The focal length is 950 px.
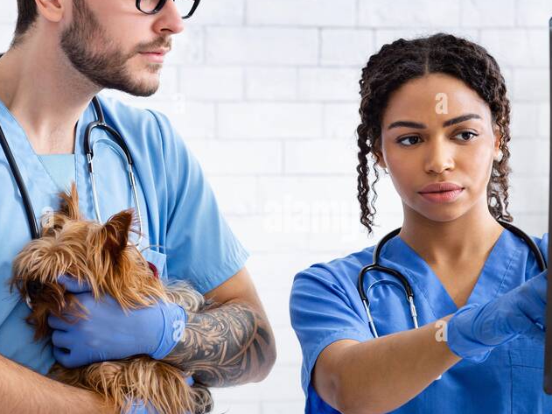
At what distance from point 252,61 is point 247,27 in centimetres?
11

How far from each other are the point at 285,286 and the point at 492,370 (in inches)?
74.4

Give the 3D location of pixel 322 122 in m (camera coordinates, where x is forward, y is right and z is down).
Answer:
(3.08, 0.15, -0.27)

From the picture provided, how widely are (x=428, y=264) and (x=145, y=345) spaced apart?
412 mm

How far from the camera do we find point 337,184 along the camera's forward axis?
3.08 metres

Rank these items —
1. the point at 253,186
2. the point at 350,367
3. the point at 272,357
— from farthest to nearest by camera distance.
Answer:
the point at 253,186
the point at 272,357
the point at 350,367

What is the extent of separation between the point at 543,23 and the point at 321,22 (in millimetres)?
742

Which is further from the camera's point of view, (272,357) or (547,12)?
(547,12)

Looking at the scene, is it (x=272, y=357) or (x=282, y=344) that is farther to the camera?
(x=282, y=344)

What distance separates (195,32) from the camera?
10.0 feet

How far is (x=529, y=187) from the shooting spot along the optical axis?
3.13 metres

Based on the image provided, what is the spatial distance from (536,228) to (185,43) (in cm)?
130

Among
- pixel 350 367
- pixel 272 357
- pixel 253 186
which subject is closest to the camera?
pixel 350 367

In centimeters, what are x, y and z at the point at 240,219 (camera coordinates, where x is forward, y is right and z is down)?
(306, -11, 4)

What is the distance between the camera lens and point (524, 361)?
120 centimetres

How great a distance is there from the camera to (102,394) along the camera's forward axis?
1249 millimetres

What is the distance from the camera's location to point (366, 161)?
1496 mm

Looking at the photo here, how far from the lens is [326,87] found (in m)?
3.09

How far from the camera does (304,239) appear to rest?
10.1 feet

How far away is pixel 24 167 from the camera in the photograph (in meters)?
1.34

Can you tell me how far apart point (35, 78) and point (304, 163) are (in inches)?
69.1

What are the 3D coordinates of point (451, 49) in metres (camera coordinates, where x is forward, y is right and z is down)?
(1.32, 0.24, -0.22)

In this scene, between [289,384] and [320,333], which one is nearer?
[320,333]
